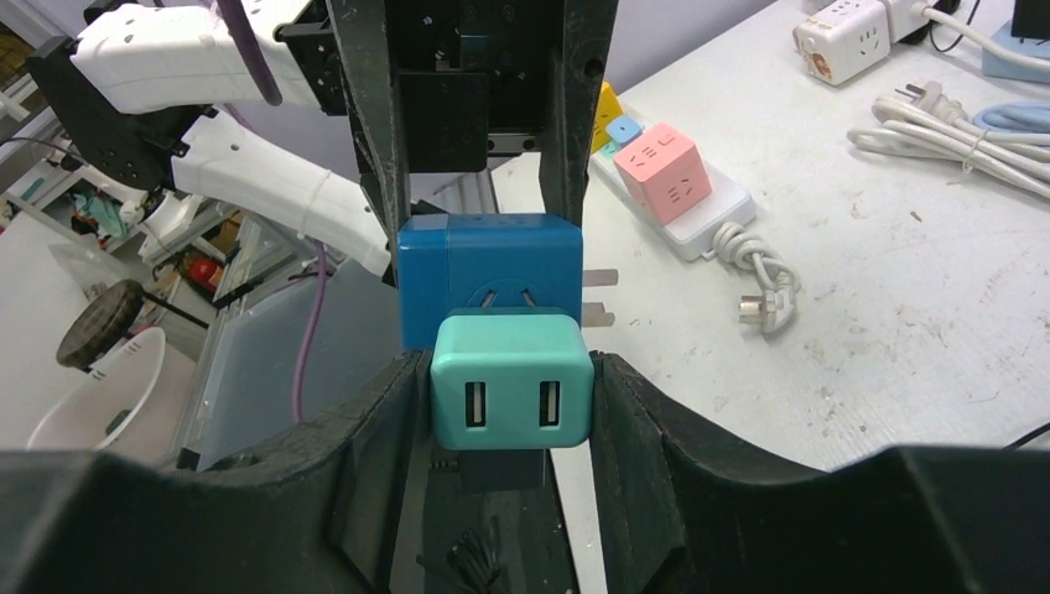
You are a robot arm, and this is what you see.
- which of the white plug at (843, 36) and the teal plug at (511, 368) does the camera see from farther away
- The white plug, it's more distant.
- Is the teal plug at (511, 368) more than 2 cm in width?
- Yes
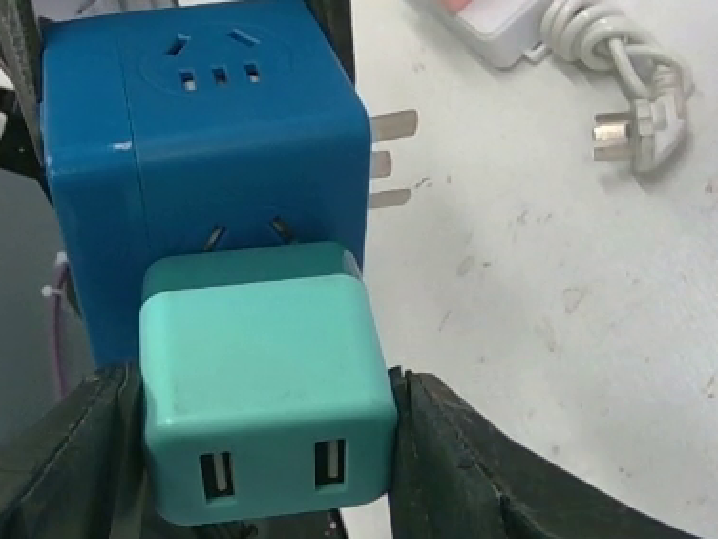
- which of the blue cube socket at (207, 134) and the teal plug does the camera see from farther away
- The blue cube socket, it's more distant.
